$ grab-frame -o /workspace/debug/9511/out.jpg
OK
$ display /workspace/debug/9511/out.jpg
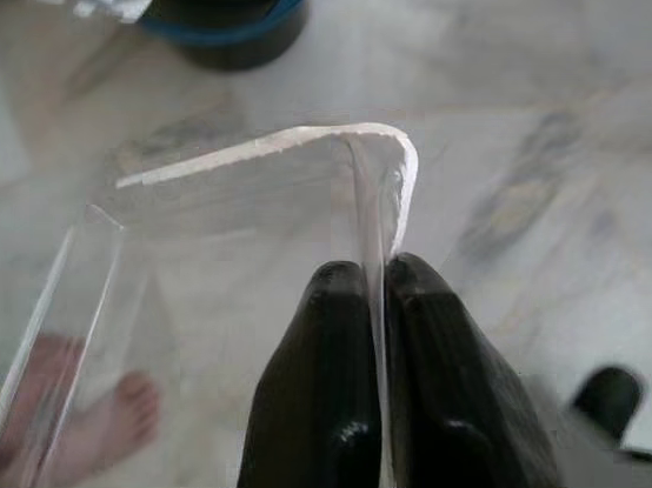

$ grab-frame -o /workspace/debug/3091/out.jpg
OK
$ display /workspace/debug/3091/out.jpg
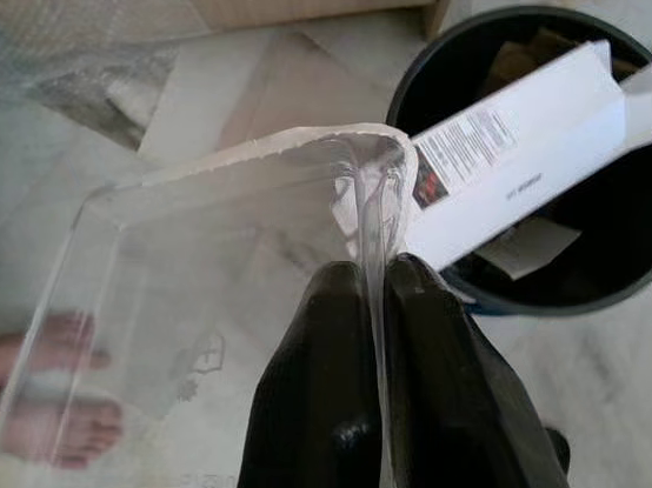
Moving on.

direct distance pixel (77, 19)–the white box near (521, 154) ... 56.3 cm
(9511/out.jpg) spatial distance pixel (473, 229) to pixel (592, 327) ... 20.2 cm
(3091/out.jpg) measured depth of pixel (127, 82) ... 77.5 cm
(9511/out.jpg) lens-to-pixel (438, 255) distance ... 66.0 cm
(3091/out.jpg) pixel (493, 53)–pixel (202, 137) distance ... 44.7 cm
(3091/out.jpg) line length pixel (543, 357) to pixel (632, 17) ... 53.6 cm
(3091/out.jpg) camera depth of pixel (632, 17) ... 72.0 cm
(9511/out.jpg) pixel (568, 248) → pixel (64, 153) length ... 81.8 cm
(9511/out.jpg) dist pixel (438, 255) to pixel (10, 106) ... 77.7 cm
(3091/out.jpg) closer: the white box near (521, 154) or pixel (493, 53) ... The white box near (521, 154)
